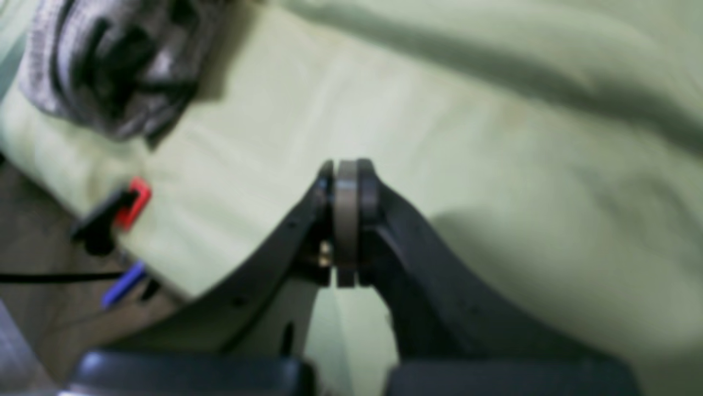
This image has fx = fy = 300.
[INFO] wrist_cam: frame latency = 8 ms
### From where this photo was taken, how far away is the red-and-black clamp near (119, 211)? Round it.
about 9 in

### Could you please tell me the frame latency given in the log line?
The frame latency is 8 ms.

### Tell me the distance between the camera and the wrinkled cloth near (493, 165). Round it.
about 6 in

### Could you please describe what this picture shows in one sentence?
A dark two-fingered gripper is held over a pale green fabric-covered surface, with a bunched grey cloth at the upper left and red-and-black and blue objects near the surface's edge.

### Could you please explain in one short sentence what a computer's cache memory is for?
Cache memory keeps frequently used data close to the processor so it can be reached quickly.

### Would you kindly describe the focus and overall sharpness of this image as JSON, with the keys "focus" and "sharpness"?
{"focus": "soft", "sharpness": "low"}

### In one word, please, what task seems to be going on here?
Unclear

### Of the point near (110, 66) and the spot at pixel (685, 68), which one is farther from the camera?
the point near (110, 66)

